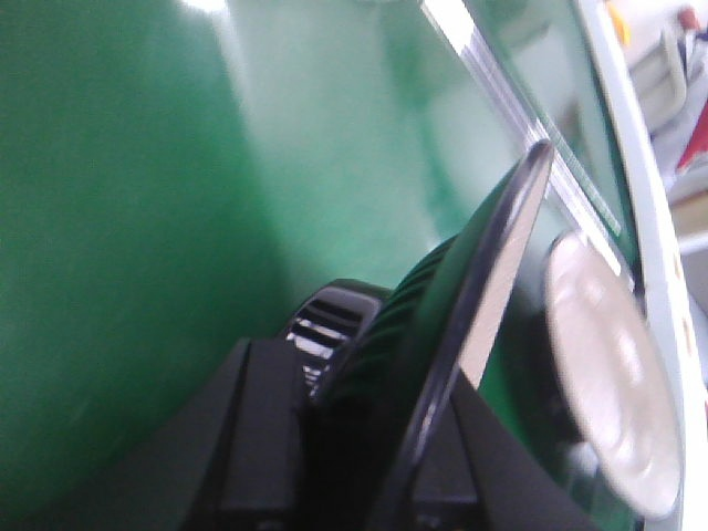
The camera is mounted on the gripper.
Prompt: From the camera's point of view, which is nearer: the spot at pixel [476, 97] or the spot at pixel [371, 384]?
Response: the spot at pixel [371, 384]

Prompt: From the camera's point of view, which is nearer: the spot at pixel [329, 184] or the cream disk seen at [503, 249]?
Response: the cream disk seen at [503, 249]

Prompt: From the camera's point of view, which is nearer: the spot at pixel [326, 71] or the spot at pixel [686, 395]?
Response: the spot at pixel [326, 71]

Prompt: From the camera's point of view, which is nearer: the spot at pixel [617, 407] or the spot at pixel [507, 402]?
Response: the spot at pixel [507, 402]

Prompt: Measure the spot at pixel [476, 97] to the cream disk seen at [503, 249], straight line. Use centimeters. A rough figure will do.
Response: 48 cm

